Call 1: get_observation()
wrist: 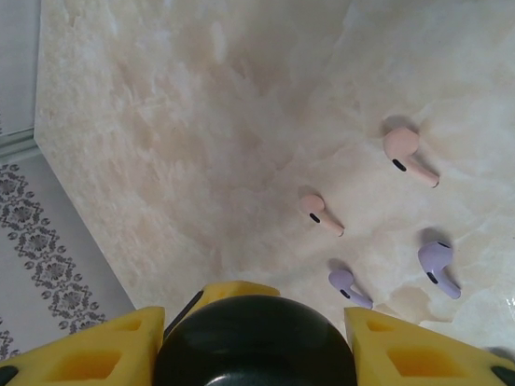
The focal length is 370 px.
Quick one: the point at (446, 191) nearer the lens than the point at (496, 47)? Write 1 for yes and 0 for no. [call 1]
0
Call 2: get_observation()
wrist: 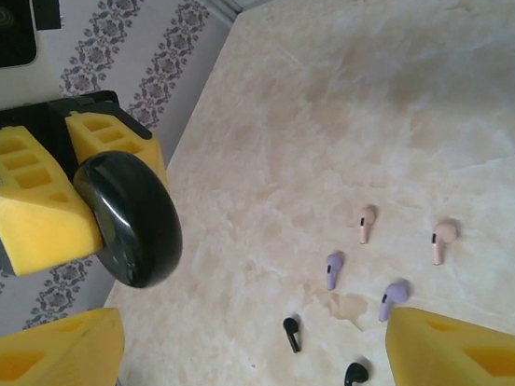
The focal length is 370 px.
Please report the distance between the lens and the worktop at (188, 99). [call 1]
Roughly 0.287 m.
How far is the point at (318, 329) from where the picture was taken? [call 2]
Roughly 0.342 m.
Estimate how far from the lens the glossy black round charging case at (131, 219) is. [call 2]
Roughly 0.109 m.
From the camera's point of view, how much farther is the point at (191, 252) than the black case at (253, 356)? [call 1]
Roughly 0.314 m.
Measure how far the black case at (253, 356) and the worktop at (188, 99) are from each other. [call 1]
Roughly 0.243 m.
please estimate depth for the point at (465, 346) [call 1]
Roughly 0.070 m.
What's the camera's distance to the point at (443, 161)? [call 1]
Roughly 0.171 m.
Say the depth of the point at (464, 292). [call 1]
Roughly 0.191 m.
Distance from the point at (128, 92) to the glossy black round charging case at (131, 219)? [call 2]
Roughly 0.709 m.
